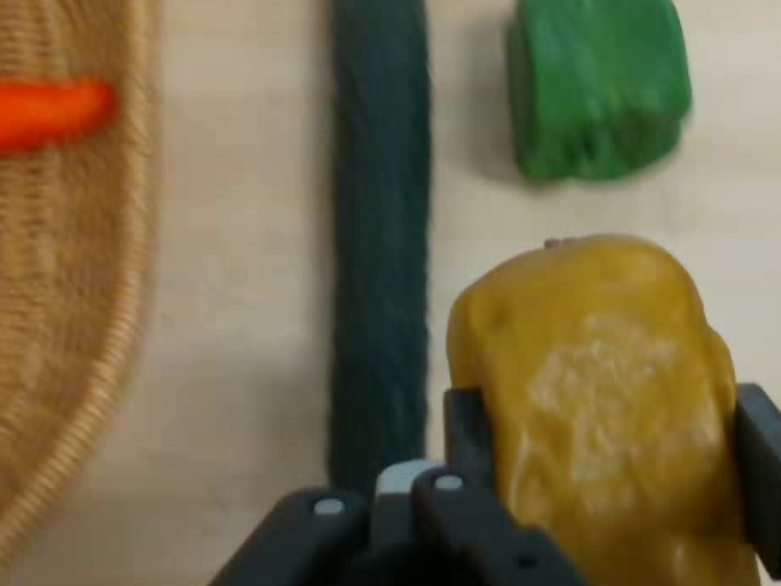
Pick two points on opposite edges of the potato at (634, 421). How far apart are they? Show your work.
Physical size ≈ 4.3 cm
Endpoints: (492, 439), (734, 409)
Apparent size = √((734 - 492)² + (439 - 409)²) = 244 px
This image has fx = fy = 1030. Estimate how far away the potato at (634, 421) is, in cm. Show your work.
Depth = focal length × physical size / apparent size = 1030 × 4.3 / 244 = 18.2 cm
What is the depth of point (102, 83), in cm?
39.7
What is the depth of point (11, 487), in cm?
36.0
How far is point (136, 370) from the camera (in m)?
0.393
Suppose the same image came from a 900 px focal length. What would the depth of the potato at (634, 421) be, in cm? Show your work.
Depth = focal length × physical size / apparent size = 900 × 4.3 / 244 = 15.9 cm
